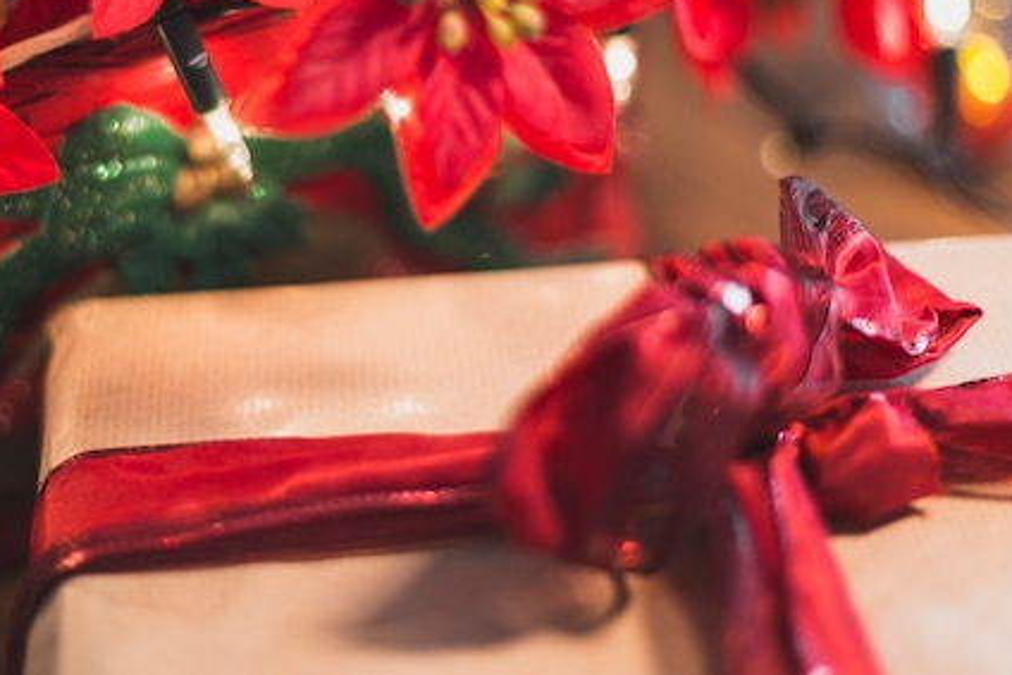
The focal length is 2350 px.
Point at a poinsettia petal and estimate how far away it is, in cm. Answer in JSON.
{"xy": [449, 129], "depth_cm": 45.1}
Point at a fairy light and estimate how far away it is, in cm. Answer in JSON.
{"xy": [946, 41], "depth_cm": 70.5}
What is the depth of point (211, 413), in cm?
51.7
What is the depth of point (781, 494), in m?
0.47
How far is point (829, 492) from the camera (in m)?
0.48
